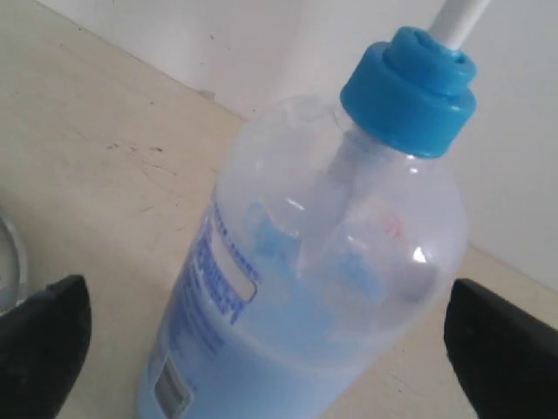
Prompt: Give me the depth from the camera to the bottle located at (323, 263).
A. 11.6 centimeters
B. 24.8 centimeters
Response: A

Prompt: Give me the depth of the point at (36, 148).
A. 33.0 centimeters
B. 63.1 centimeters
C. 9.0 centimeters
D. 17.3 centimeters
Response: A

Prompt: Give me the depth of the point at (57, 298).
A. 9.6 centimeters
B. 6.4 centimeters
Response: A

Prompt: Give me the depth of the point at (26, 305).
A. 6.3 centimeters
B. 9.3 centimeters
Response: B

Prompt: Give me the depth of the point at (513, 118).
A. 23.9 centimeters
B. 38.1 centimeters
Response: B

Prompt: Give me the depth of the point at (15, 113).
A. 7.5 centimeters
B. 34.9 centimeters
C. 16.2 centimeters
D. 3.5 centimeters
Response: B

